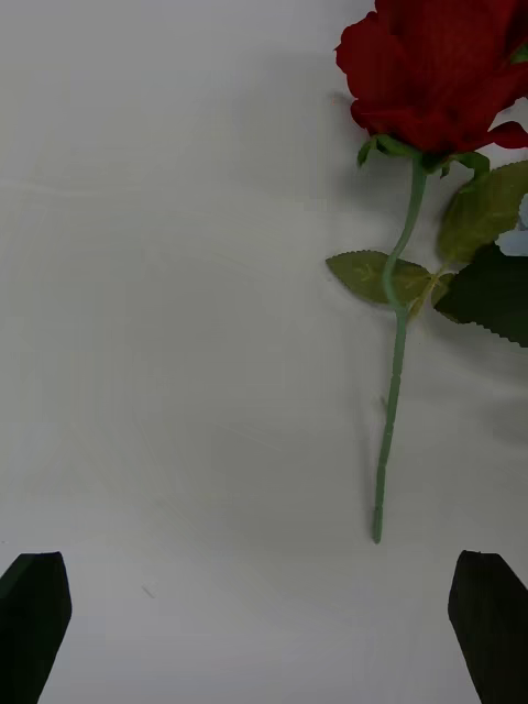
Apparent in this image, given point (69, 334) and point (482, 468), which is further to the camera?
point (482, 468)

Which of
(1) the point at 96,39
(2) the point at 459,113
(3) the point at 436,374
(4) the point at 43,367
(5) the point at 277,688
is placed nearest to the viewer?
(2) the point at 459,113

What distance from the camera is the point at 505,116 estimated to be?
0.807 ft

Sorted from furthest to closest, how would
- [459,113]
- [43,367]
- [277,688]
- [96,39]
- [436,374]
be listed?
[277,688]
[436,374]
[43,367]
[96,39]
[459,113]

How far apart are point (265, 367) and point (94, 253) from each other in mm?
117

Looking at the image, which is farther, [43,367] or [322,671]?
[322,671]

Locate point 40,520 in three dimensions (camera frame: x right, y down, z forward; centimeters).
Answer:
(-13.9, 10.6, 26.9)

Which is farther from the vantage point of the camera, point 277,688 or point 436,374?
point 277,688

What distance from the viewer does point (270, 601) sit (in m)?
0.306

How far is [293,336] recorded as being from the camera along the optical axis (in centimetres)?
26.1

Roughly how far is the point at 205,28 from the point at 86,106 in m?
0.072

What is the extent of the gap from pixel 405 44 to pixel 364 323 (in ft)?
0.465

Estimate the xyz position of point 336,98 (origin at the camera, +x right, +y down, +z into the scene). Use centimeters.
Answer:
(4.0, -13.8, 23.2)

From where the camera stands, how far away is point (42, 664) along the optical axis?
0.307 ft

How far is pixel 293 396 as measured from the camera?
0.887 ft

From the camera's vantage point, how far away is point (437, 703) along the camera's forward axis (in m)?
0.354

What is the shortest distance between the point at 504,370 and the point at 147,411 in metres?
0.233

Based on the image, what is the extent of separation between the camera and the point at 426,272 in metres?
0.249

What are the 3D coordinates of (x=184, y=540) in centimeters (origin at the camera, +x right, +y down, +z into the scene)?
(-5.1, 12.5, 28.5)

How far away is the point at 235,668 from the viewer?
0.316 metres

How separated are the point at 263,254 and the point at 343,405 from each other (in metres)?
0.108

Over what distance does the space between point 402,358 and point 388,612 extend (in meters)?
0.199

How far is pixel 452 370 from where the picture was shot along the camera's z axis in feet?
0.921
